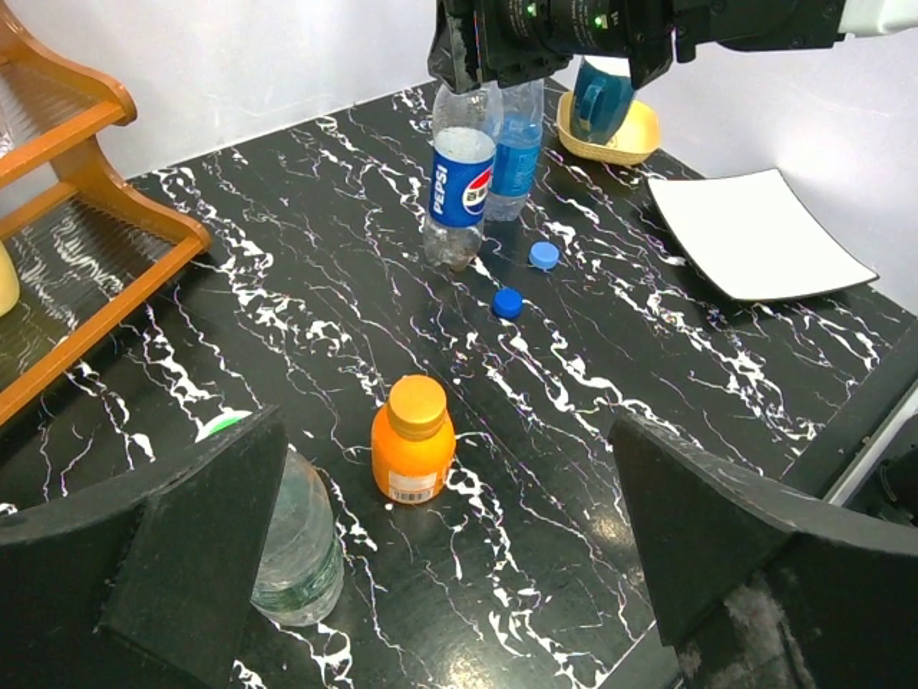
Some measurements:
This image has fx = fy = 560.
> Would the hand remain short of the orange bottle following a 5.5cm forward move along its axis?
yes
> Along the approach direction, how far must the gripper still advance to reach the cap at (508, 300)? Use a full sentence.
The approach-axis offset between the TCP and the cap at (508, 300) is 33.7cm.
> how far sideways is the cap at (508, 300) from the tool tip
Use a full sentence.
The off-center distance of the cap at (508, 300) from the gripper centerline is 4.9cm right.
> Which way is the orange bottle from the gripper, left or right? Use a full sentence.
Relative to the gripper, the orange bottle is on the left.
